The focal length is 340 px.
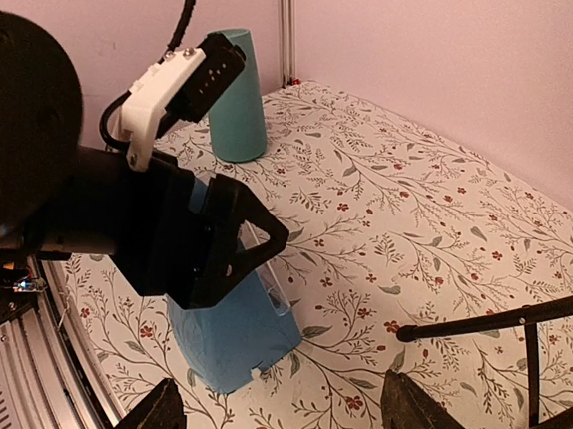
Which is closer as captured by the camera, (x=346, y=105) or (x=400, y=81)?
(x=400, y=81)

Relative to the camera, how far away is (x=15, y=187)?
0.066m

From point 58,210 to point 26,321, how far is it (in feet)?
1.145

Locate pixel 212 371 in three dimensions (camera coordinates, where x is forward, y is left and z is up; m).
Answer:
(0.270, 0.064, -0.137)

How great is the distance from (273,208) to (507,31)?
503 millimetres

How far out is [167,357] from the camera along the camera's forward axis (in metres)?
0.322

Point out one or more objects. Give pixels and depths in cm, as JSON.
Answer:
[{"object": "small blue metronome", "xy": [238, 327], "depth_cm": 26.4}]

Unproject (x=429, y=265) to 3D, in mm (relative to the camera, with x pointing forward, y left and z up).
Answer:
(406, -183, -65)

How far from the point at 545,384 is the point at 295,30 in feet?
2.929

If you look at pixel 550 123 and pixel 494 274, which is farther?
pixel 550 123

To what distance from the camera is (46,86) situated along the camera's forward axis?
6.9 cm

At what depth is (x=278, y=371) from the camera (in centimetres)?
31.4

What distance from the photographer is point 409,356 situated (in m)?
0.318

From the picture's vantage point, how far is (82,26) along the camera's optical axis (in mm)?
480

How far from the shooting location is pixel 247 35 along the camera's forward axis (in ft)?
1.493

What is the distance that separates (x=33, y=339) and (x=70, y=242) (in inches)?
12.28

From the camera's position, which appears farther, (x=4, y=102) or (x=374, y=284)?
(x=374, y=284)

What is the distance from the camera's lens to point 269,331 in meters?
0.288
